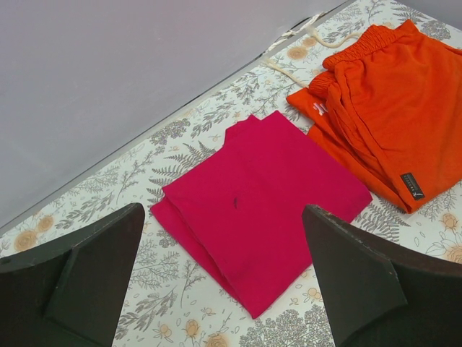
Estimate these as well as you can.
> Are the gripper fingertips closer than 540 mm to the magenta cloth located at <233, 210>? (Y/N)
Y.
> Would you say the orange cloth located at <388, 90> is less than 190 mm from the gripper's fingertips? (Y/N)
N.
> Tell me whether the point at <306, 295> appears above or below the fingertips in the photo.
Below.
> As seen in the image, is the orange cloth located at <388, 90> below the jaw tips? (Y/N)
N.
